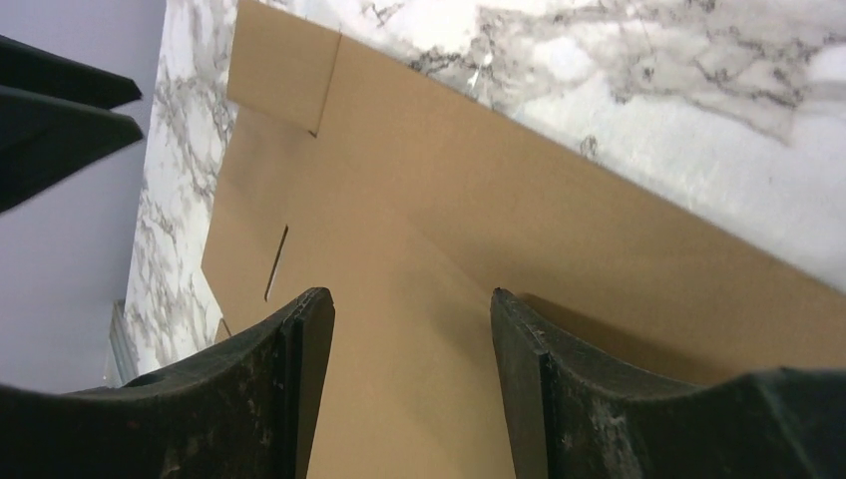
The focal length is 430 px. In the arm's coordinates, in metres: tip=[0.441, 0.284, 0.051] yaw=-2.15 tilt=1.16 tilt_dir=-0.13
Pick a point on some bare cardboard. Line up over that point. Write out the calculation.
Bare cardboard: at (430, 207)
Going straight down, the gripper lands at: (466, 295)
Error right in the picture ≈ -0.018 m
Error up in the picture ≈ 0.038 m
Picture right, in the arm's axes = (cos(yaw), sin(yaw)) = (cos(-2.15), sin(-2.15)) = (-0.547, -0.837)
Picture up, in the arm's axes = (-sin(yaw), cos(yaw)) = (0.837, -0.547)
Move = error right × picture right + error up × picture up = -0.018 × (-0.547, -0.837) + 0.038 × (0.837, -0.547) = (0.042, -0.006) m
Target = tip + move = (0.441, 0.284) + (0.042, -0.006) = (0.483, 0.278) m
Length of the move = √(0.042² + (-0.006)²) = 0.042 m
Lined up before the move (within 0.02 m)? 0.042 ≥ 0.02, so no
